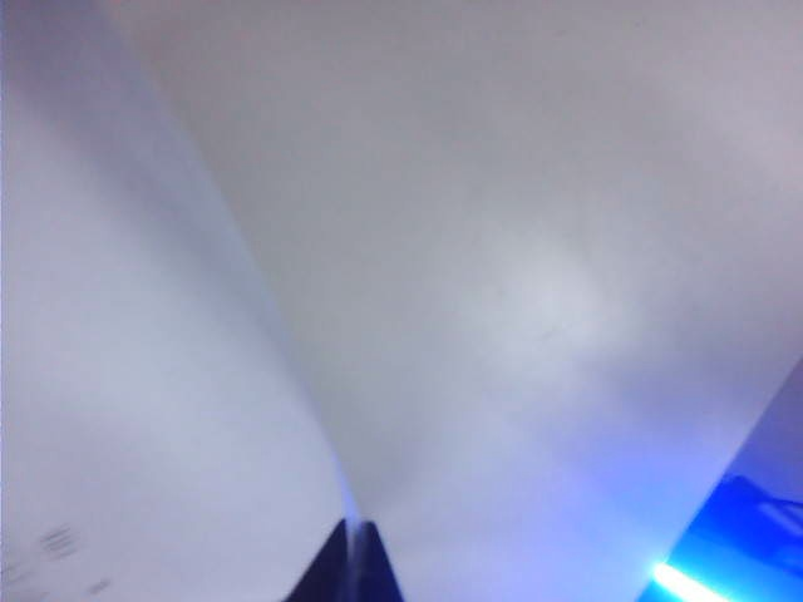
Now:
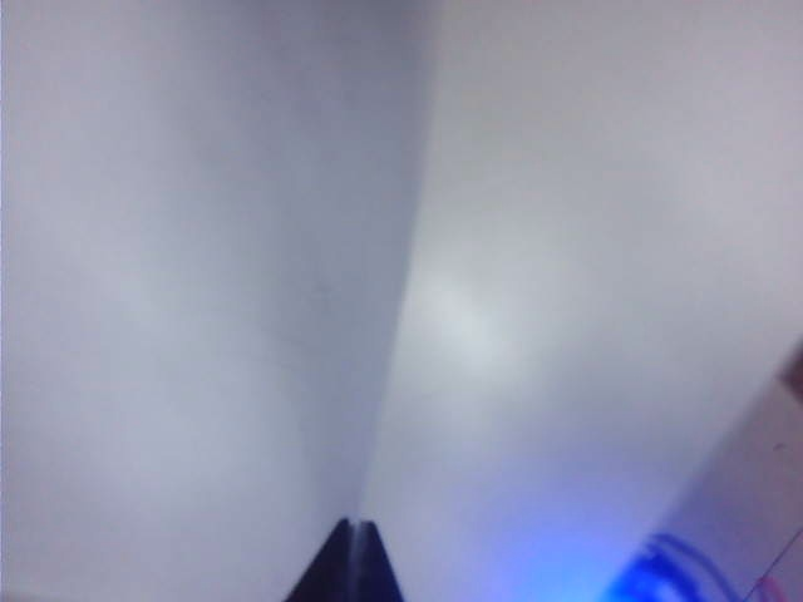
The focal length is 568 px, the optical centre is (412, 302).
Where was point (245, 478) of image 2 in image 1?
[430, 402]
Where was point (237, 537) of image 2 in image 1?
[431, 445]
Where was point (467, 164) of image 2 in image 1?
[561, 148]
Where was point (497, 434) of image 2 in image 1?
[618, 352]
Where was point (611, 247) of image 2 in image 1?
[693, 191]
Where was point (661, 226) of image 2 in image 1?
[735, 167]
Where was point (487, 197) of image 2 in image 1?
[581, 169]
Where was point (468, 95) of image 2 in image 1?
[554, 95]
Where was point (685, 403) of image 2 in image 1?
[780, 309]
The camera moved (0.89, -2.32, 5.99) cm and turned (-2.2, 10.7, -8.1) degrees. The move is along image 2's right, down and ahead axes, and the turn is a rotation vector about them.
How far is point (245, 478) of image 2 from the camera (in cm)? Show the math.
Same point in image 1: (430, 402)
Lens distortion: small
With the camera's turn undone = (430, 402) rotated by (2.2, -10.7, 8.1) degrees = (311, 375)
Disparity in y = 375 - 478 = -103 px
Pixels from centre = 375 - 302 = 73 px
Depth = (focal length · move down - pixels from centre · move ahead) / disparity = (568 · (-2.32) - 73 · 5.99) / (-103) = (-1317.76 - 437.27) / (-103) = -1755.03 / (-103) = 17.0 cm
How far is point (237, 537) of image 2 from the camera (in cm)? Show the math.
Same point in image 1: (431, 445)
Lens distortion: small
With the camera's turn undone = (431, 445) rotated by (2.2, -10.7, 8.1) degrees = (306, 418)
Disparity in y = 418 - 537 = -119 px
Pixels from centre = 418 - 302 = 116 px
Depth = (focal length · move down - pixels from centre · move ahead) / disparity = (568 · (-2.32) - 116 · 5.99) / (-119) = (-1317.76 - 694.84) / (-119) = -2012.6 / (-119) = 16.9 cm
